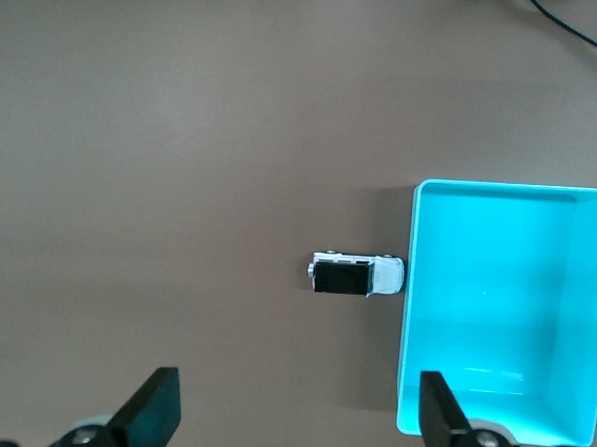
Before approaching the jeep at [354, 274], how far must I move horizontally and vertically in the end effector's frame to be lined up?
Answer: right: 47 millimetres, down: 43 millimetres
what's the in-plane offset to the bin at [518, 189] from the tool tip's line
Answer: right: 244 millimetres, up: 68 millimetres
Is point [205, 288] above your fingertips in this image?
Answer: yes
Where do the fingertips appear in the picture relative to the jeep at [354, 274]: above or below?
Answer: below
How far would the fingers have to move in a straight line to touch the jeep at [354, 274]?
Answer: 378 millimetres
